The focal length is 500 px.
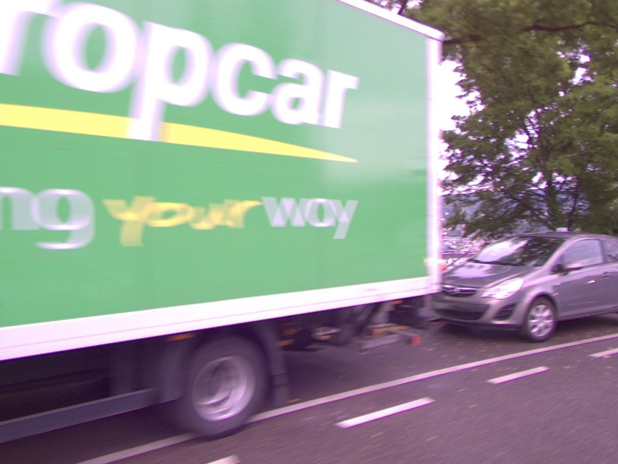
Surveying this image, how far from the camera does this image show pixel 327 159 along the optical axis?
159 inches

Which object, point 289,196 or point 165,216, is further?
point 289,196

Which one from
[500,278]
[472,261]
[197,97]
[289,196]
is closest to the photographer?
[197,97]

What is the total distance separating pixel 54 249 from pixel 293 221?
170 centimetres

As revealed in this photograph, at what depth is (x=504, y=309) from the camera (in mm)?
6941

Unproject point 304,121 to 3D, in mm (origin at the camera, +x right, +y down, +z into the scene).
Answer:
(-34, -825, 3888)

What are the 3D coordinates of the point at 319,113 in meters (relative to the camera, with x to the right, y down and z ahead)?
(0.08, -0.90, 3.97)

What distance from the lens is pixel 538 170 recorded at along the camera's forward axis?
584 inches

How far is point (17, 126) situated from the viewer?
8.38 ft

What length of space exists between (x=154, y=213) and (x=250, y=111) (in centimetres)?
102

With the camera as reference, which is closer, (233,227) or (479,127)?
(233,227)

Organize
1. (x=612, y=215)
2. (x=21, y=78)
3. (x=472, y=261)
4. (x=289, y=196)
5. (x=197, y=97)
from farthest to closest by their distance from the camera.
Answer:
(x=612, y=215)
(x=472, y=261)
(x=289, y=196)
(x=197, y=97)
(x=21, y=78)

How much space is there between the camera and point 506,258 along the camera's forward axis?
8.95 metres

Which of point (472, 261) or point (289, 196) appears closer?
point (289, 196)

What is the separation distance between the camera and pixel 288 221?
12.4 feet

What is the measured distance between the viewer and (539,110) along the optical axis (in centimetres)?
1441

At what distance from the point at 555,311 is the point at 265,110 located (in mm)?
5462

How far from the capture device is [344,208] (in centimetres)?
418

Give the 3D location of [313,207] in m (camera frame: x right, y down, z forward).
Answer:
(0.03, -0.18, 3.94)

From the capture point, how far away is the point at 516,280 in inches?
275

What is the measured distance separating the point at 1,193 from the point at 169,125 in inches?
40.8

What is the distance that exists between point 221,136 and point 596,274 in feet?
21.3

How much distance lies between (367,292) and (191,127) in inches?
80.1
